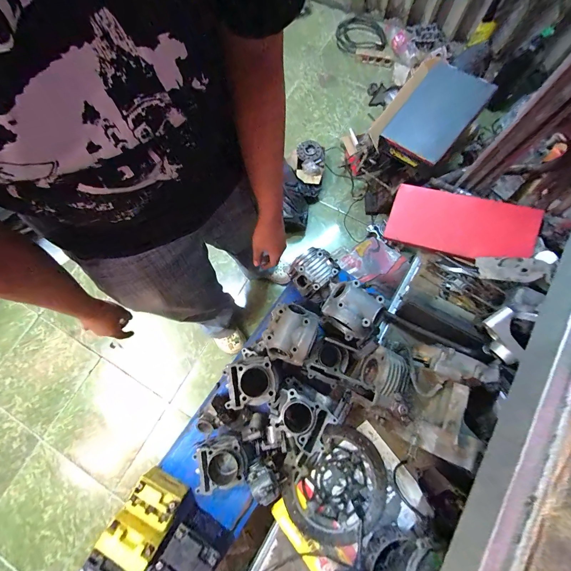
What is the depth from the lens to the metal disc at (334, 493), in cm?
67.4
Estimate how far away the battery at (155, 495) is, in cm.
67.0
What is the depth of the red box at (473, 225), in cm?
79.7
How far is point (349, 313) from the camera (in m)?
0.61
